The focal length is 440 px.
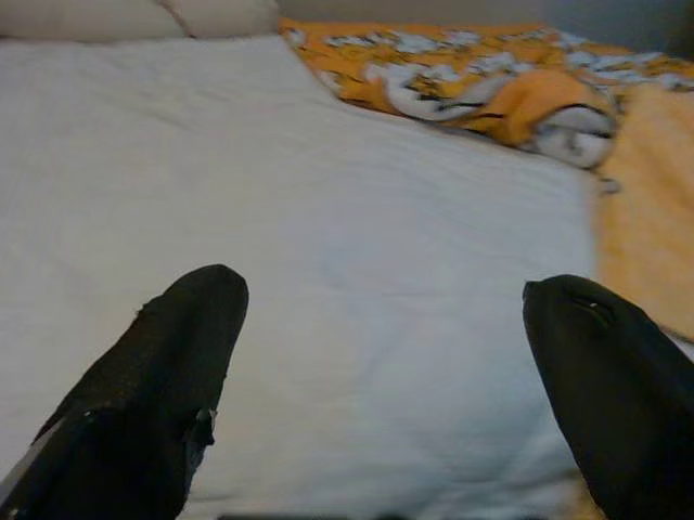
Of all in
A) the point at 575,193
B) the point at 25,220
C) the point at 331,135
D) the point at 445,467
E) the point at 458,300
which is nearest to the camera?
the point at 445,467

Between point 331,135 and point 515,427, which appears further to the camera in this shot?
point 331,135

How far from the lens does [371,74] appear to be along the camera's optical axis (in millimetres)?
844

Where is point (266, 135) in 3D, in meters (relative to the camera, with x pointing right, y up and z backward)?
(-0.119, 0.181, -0.633)

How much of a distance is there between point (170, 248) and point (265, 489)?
23.8cm

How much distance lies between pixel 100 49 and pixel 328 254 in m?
0.890

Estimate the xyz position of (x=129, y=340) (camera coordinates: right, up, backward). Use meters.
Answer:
(-0.034, -0.012, -0.069)

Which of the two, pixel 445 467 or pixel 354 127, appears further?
pixel 354 127

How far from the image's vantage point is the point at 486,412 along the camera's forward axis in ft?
1.038

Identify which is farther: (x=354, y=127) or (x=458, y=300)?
(x=354, y=127)

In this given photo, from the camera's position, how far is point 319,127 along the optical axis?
2.179 ft

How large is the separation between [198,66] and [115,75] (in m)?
0.156

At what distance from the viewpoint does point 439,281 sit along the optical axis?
0.395 metres

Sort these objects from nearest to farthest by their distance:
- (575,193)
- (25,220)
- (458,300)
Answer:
(458,300)
(25,220)
(575,193)

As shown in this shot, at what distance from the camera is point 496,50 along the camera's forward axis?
41.70 inches

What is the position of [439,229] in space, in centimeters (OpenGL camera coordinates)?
(9.3, 3.4, -45.8)

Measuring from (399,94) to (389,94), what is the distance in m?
0.016

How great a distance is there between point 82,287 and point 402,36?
1.042 metres

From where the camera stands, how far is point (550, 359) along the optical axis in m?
0.089

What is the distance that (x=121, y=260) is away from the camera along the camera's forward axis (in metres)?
0.398

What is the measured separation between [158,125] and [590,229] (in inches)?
23.26

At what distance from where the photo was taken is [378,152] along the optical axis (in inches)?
23.61

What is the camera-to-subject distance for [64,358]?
12.30 inches
